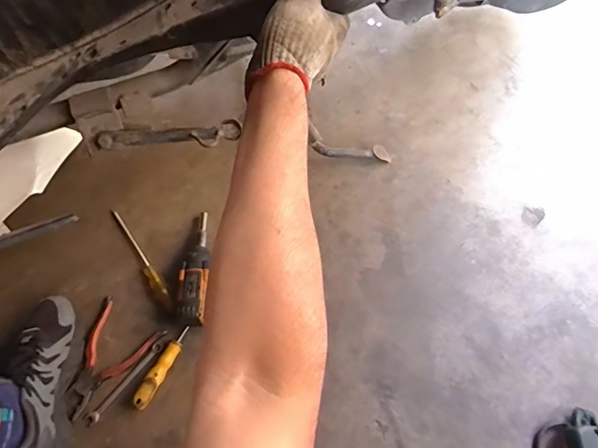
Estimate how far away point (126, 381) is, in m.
0.675
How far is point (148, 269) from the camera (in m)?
0.752
